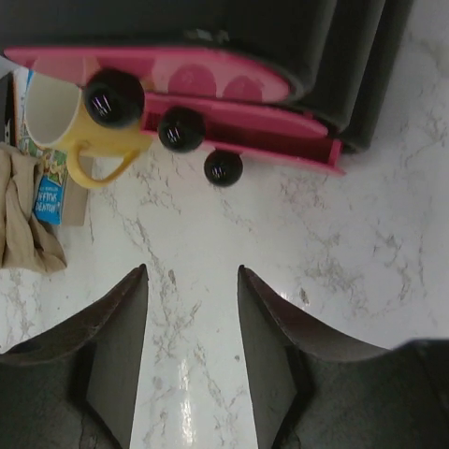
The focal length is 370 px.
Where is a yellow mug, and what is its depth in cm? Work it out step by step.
Location: (60, 123)
Edge pixels: (24, 104), (129, 165)
Size in the image = √((129 - 24)² + (165 - 104)²) = 121 px
True size ≈ 10.5 cm
Depth = focal length · true size / size in the image = 370 · 10.5 / 121 = 32.1 cm
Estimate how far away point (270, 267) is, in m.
0.30
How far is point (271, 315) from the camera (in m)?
0.09
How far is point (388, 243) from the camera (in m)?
0.25
